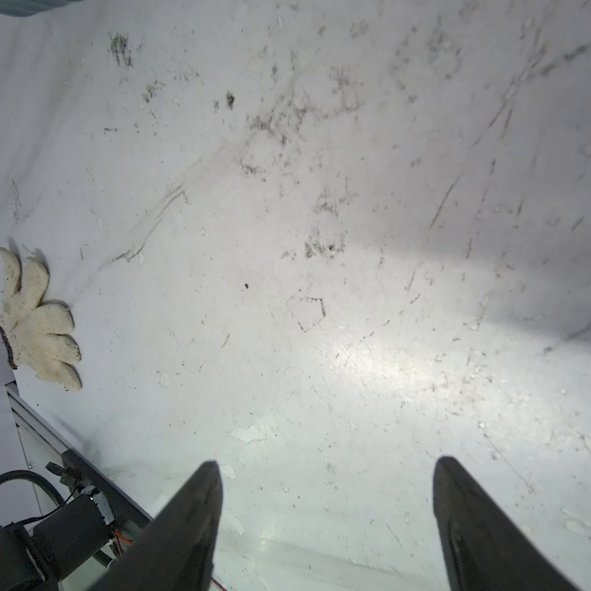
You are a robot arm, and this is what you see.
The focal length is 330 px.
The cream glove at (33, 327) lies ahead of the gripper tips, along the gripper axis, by 26.2 cm.
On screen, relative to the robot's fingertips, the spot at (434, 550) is lower.
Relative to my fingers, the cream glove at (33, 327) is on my left.
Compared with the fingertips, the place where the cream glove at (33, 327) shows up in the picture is higher.
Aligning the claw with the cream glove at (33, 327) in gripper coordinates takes 34.3 cm to the left and 12.0 cm down.
